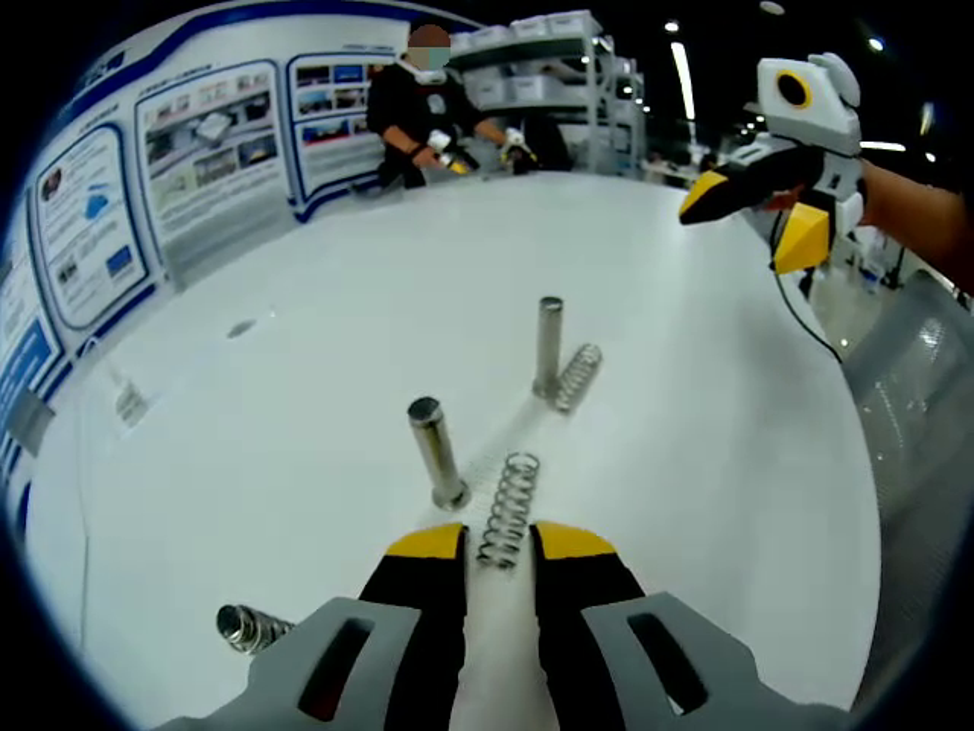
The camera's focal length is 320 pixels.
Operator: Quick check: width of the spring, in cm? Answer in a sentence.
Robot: I'd put it at 1.6 cm.
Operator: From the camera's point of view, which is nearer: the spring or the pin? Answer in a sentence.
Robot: The pin is closer.
